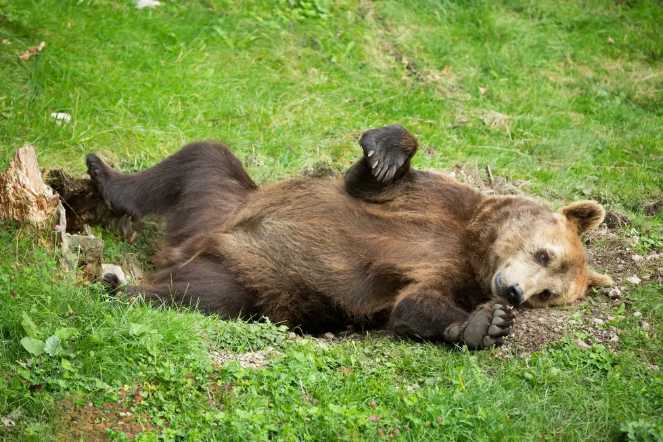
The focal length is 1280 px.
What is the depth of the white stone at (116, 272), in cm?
1117.2
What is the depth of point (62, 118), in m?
13.625
